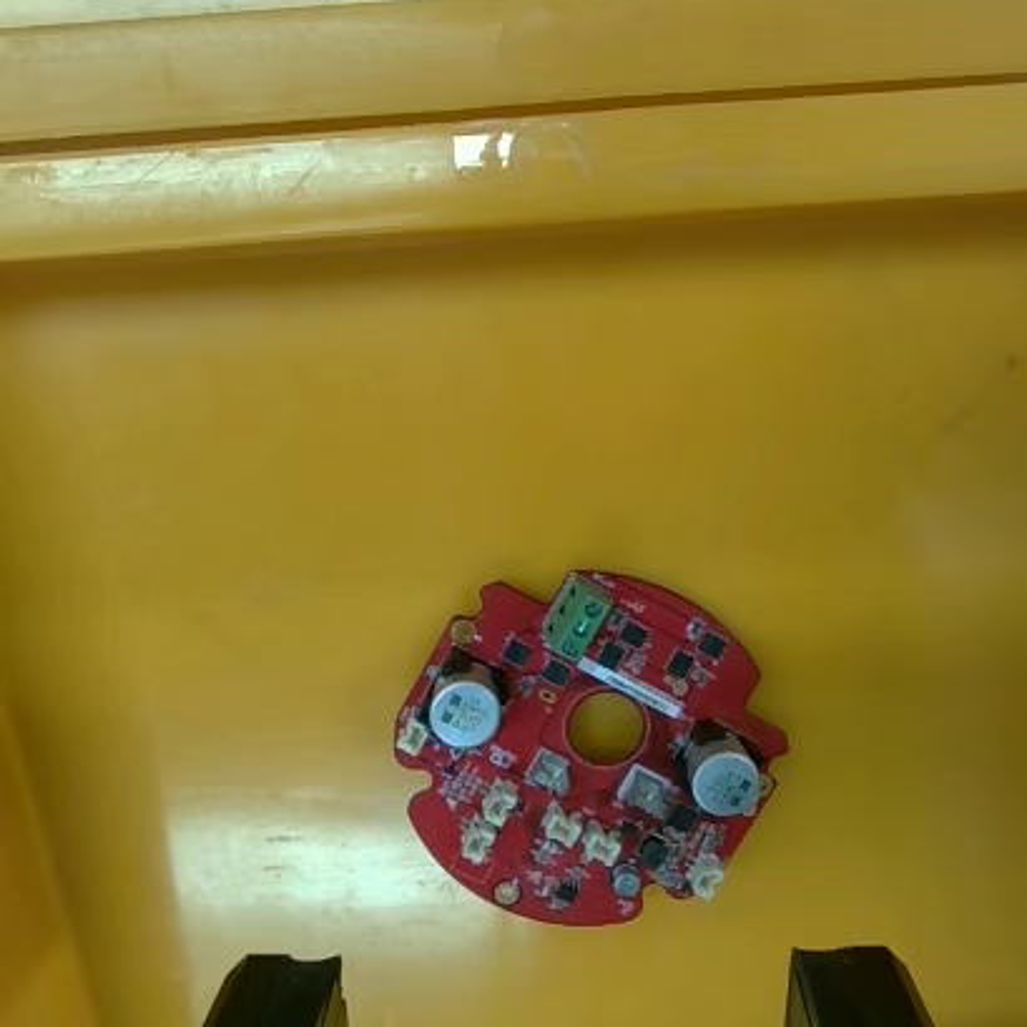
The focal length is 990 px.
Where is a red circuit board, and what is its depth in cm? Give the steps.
Location: (679, 671)
Opposite edges: (428, 662), (745, 838)
Span in pixels = sqrt((745 - 428)^2 + (838 - 662)^2) = 363 px
Physical span ≈ 8.9 cm
Depth = focal length * physical span / span in pixels = 990 * 8.9 / 363 = 24.3 cm
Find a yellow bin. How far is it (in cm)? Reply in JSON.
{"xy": [777, 340], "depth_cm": 21.7}
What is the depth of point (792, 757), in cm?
25.1
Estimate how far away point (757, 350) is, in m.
0.218
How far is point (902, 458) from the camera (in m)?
0.226
